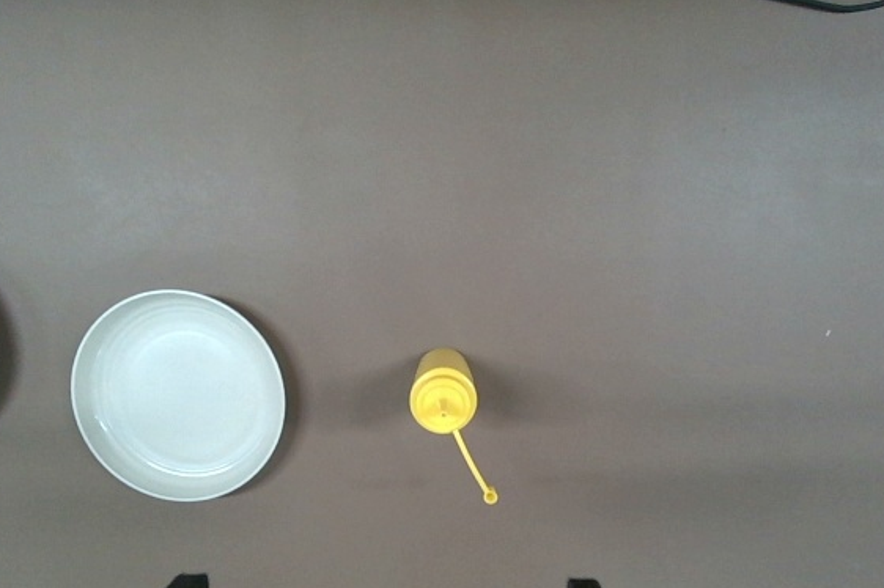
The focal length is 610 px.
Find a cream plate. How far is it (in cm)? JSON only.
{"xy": [180, 392], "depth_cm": 57.3}
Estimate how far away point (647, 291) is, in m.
0.551
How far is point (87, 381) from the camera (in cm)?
56.1
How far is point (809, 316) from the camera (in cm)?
55.1
